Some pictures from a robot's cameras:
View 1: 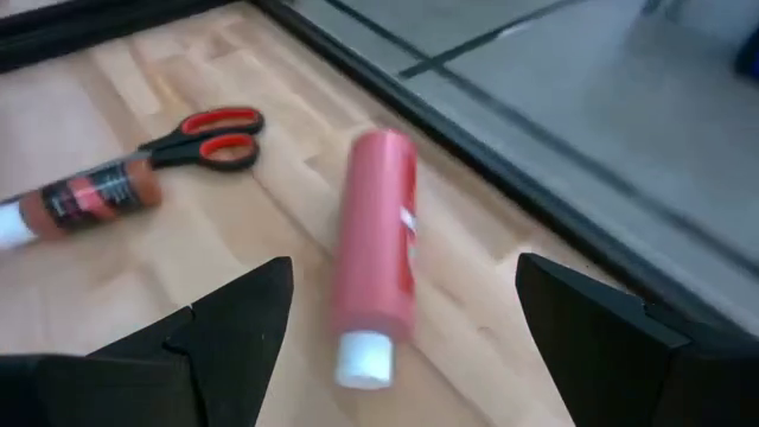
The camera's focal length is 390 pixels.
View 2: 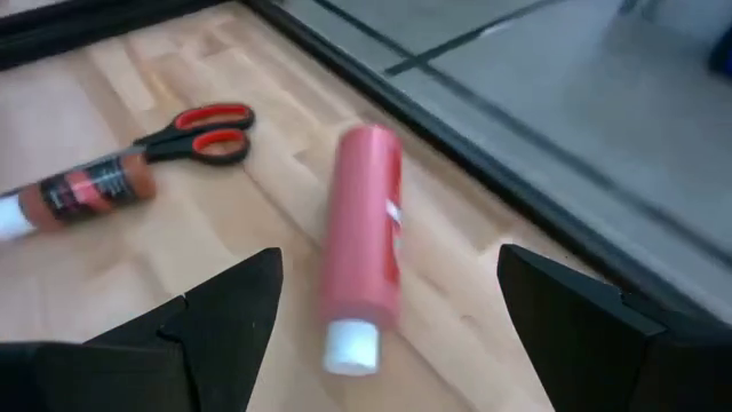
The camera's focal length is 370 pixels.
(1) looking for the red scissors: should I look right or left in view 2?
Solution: Left.
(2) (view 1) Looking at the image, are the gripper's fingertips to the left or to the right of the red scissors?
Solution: Right.
